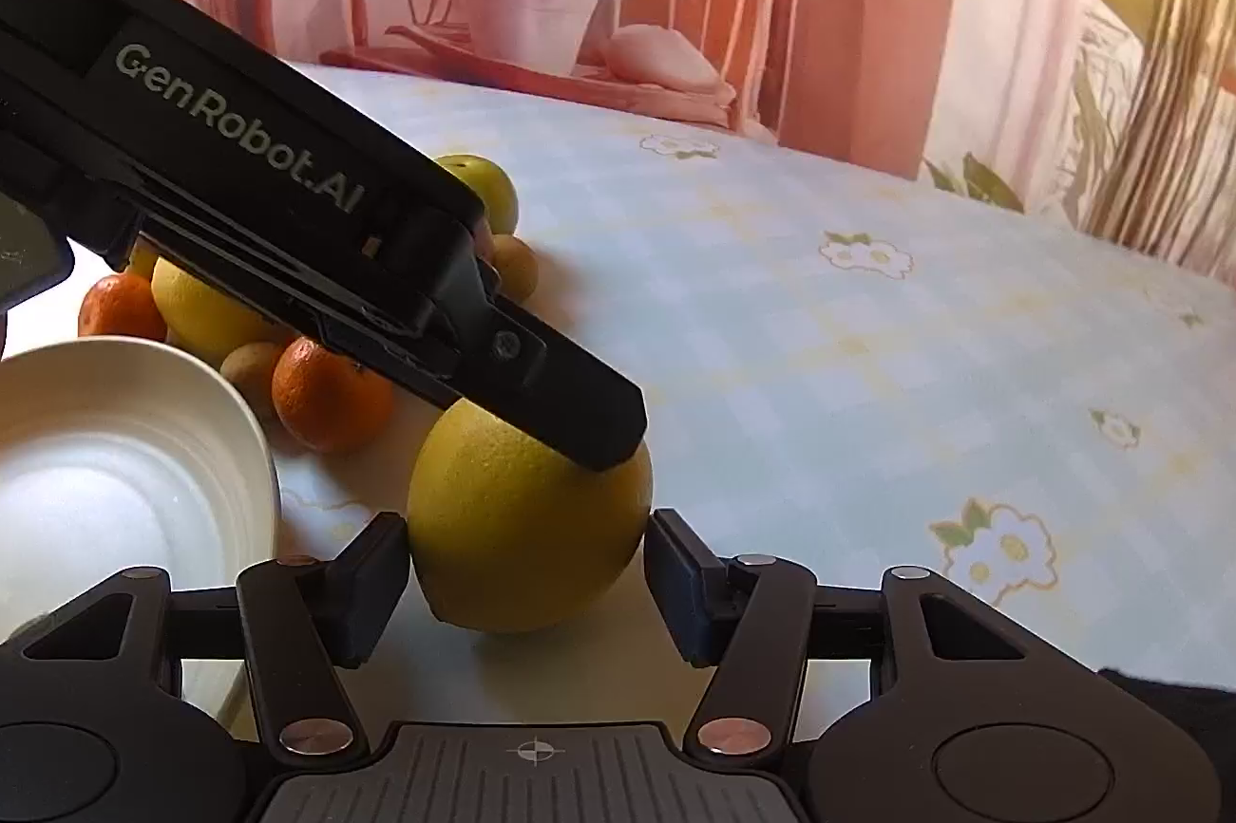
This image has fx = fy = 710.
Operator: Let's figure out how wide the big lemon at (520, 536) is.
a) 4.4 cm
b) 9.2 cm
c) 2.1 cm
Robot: a
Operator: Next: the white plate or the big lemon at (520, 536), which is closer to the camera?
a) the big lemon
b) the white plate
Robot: a
